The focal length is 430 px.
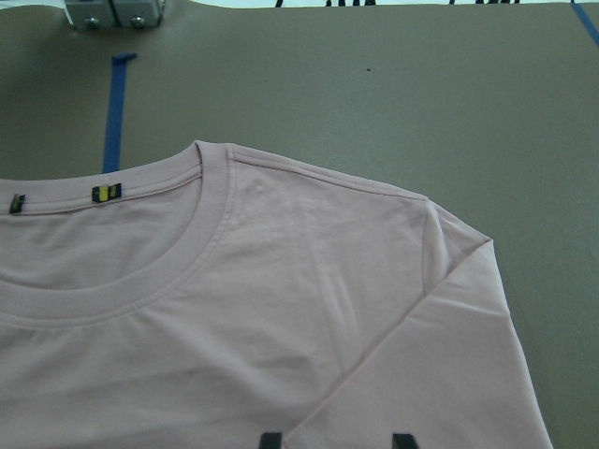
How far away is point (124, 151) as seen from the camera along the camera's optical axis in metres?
0.281

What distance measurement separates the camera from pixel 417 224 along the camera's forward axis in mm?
271

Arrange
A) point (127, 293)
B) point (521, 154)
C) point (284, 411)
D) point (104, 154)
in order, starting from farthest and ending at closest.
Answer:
1. point (521, 154)
2. point (104, 154)
3. point (127, 293)
4. point (284, 411)

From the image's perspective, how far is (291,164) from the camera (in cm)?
28.5

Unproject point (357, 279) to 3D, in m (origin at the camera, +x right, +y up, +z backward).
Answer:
(0.033, -0.033, -0.251)

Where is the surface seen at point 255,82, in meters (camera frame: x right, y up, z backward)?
(-0.034, 0.104, -0.320)

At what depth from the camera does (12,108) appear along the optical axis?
29.0 centimetres

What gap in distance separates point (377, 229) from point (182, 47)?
0.206m

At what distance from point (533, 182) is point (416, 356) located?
154mm

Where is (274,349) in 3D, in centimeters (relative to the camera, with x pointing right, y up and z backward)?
(-1.4, -6.7, -22.8)

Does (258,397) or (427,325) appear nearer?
(258,397)

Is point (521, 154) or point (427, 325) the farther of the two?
point (521, 154)

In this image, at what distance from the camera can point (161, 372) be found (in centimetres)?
21.8

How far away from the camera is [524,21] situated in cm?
38.4

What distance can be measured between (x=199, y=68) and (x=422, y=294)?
22.5 cm

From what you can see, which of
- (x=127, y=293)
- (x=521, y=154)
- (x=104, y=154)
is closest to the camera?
(x=127, y=293)

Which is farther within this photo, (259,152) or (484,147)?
(484,147)

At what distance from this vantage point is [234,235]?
0.847ft

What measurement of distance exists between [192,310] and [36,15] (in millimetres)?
274

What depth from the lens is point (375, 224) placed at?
0.883 ft

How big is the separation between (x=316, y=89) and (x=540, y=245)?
187 mm

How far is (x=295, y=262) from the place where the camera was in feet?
0.830

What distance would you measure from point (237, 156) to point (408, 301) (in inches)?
5.55
